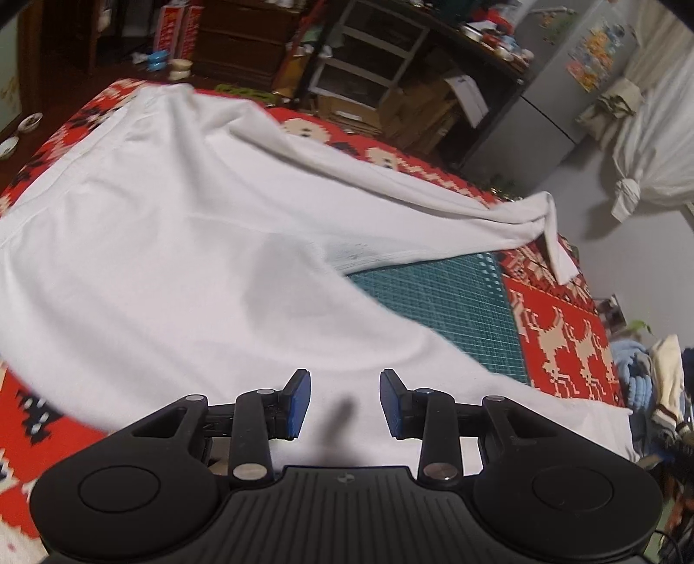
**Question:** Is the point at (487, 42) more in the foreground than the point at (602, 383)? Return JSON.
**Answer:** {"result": false}

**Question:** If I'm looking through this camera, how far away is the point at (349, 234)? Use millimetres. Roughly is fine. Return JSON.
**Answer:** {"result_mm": 298}

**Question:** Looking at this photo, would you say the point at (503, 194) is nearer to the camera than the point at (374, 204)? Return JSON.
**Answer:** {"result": false}

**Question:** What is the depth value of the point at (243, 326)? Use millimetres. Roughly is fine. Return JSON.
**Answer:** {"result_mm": 206}

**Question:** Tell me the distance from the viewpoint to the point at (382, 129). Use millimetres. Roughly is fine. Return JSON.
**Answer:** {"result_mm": 1550}

